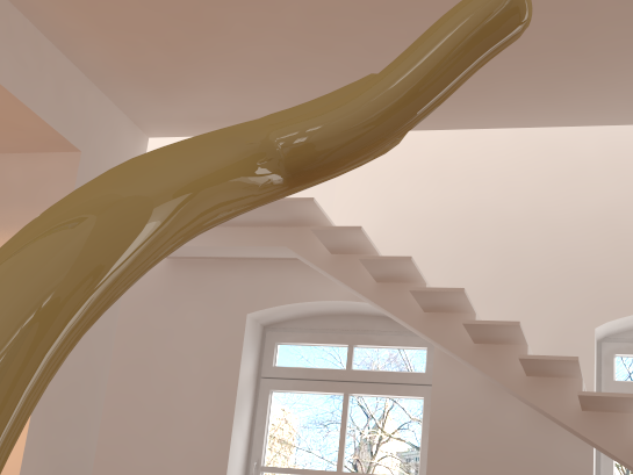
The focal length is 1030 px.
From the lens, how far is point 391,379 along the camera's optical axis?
6.94 metres

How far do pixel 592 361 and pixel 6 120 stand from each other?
12.1 feet

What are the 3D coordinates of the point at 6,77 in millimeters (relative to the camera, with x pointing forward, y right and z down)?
(4839, -1457, -753)

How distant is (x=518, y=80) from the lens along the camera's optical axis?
5082 mm

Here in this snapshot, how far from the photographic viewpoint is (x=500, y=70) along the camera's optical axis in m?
5.00

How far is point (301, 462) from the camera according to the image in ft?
28.7

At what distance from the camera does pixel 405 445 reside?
28.0 feet

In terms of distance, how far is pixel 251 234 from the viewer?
6464 mm

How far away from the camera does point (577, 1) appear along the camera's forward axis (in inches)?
172

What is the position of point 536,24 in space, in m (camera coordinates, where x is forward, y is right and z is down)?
(4.57, 0.98, -0.95)

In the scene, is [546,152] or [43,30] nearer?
[43,30]

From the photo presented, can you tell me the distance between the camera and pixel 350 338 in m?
7.11

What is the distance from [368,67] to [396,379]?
2563mm

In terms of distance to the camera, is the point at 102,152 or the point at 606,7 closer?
the point at 606,7

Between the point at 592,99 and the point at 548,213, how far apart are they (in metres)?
1.57

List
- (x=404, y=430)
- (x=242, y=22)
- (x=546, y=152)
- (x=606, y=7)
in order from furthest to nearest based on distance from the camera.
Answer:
(x=404, y=430), (x=546, y=152), (x=242, y=22), (x=606, y=7)

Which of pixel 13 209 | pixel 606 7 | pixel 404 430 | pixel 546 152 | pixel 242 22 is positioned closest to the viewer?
pixel 606 7

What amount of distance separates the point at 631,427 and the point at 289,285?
2.51 metres

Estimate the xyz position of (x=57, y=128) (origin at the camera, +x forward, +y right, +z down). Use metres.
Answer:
(5.27, -1.32, -0.56)

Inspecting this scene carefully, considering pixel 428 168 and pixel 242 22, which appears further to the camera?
pixel 428 168

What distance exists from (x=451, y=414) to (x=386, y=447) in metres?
2.28

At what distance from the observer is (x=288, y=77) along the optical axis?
5301 mm

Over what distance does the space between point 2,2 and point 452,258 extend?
3.29 m
